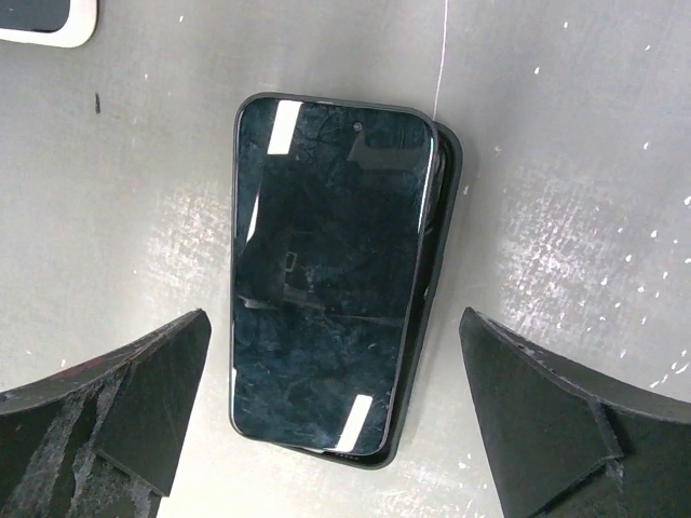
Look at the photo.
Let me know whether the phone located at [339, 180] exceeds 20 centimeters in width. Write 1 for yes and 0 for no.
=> 0
